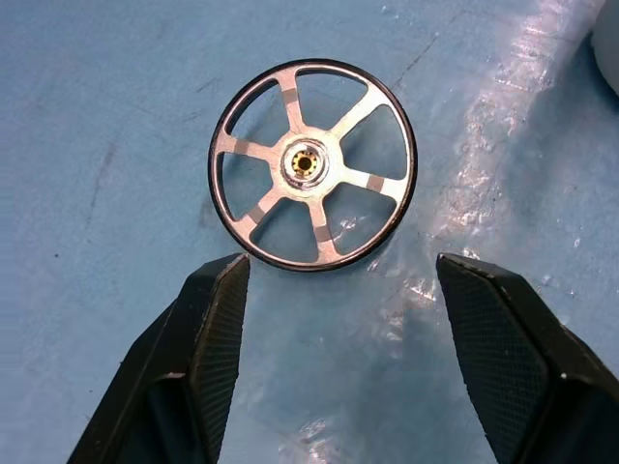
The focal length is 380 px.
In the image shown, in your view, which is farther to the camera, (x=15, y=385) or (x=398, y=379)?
(x=15, y=385)

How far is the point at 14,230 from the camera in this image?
19.9 cm

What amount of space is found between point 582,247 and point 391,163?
84 mm

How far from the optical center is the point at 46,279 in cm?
18.9

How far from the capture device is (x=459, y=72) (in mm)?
180

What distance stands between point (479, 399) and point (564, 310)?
0.290 feet

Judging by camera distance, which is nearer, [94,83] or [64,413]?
[64,413]

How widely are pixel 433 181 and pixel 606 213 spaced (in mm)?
70

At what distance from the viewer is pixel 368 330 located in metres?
0.156

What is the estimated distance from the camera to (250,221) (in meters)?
0.157

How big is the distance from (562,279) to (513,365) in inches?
4.00

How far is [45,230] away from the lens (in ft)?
0.643

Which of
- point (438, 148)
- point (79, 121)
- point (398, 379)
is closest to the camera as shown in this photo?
point (398, 379)

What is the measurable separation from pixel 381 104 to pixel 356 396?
0.114 m

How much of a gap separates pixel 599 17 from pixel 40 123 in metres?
0.285

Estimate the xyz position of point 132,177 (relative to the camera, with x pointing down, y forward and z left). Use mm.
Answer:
(-29, 195, 91)

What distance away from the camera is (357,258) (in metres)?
0.147

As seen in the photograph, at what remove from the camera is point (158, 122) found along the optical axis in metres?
0.202

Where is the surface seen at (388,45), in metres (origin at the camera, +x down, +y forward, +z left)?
(-0.095, 0.190, -0.040)

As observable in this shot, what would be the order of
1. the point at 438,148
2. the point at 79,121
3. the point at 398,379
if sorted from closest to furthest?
the point at 398,379 < the point at 438,148 < the point at 79,121

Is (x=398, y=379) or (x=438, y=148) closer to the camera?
(x=398, y=379)

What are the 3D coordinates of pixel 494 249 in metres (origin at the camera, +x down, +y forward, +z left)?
(0.006, 0.155, -0.076)

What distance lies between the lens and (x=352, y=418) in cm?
14.9
